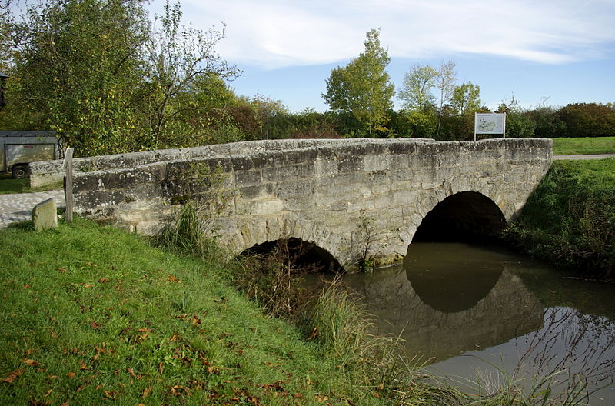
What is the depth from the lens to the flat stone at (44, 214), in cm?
524.6
